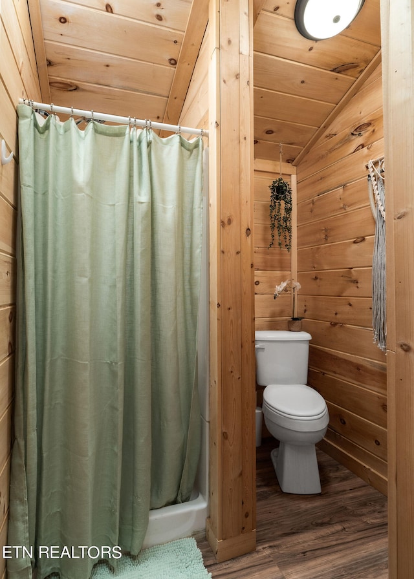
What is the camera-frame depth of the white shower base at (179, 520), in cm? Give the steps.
Edges: (145, 534), (207, 511)
Real span across the view ≈ 29.6 cm
Apparent span = √((207 - 145)² + (534 - 511)²) = 66 px
Focal length ≈ 310 px
Depth = focal length · real span / apparent span = 310 · 29.6 / 66 = 139.0 cm
